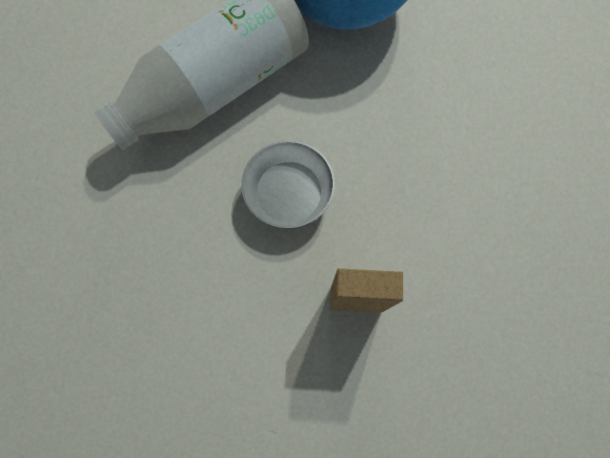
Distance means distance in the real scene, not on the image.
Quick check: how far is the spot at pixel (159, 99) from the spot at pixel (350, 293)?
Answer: 6.8 inches
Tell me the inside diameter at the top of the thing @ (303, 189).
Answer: 2.3 inches
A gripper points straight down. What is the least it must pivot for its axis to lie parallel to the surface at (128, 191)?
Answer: 90°
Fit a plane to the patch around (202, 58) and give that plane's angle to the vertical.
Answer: 67°
